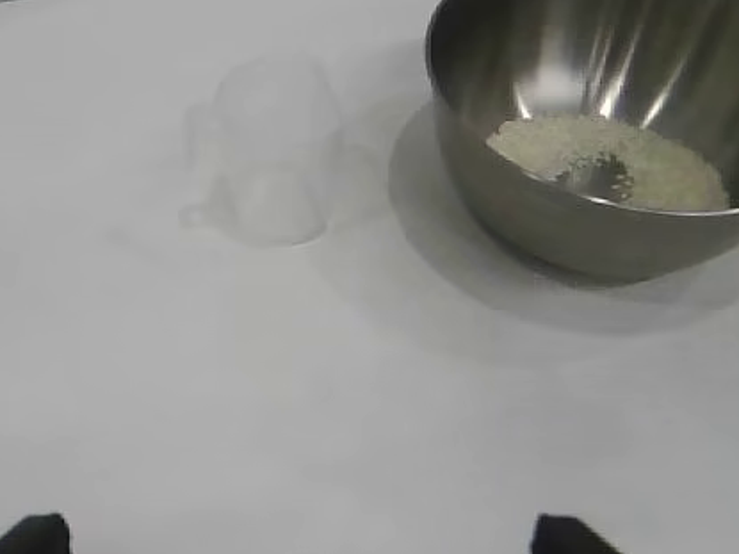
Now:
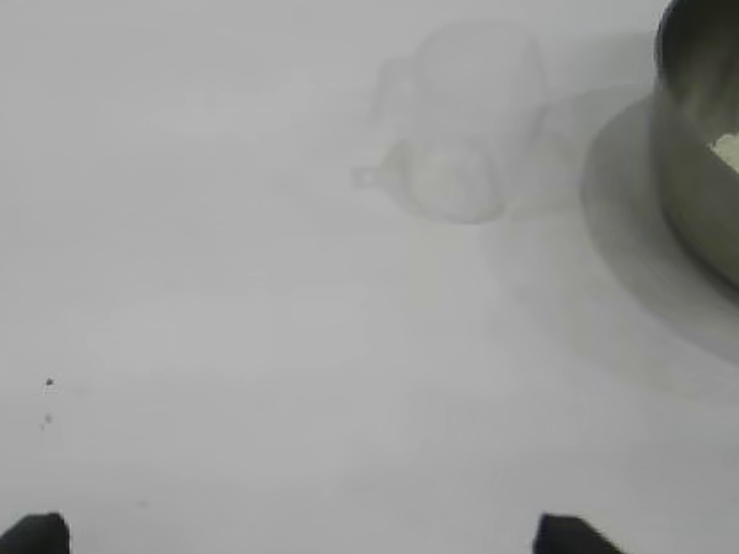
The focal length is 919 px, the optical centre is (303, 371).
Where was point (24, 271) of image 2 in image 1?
out of view
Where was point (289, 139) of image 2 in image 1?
[111, 195]
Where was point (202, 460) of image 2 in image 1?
[90, 520]
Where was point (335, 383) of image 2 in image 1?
[203, 419]
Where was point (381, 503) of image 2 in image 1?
[268, 521]
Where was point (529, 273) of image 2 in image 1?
[359, 280]
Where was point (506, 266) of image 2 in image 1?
[338, 278]
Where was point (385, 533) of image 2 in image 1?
[277, 548]
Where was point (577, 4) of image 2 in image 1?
[353, 23]
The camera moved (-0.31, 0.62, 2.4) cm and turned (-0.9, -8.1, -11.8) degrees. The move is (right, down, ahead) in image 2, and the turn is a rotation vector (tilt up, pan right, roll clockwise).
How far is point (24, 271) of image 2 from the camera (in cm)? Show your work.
Match in image 1: out of view, so can't triangulate
Depth by eye ≈ 43.4 cm
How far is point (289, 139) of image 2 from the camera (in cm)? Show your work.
Match in image 1: (111, 195)
Lens distortion: small
Corrected for the turn = (111, 195) rotated by (0.9, 8.1, 11.8) degrees = (283, 161)
Shift in y = 161 − 139 = 22 px
Pixels from centre = 161 − 371 = -210 px
Depth = (focal length × move down − pixels from centre × move ahead) ÷ shift = (919 × 0.62 − (-210) × 2.4) ÷ 22 = (569.78 − (-504)) ÷ 22 = 1073.78 ÷ 22 = 48.8 cm
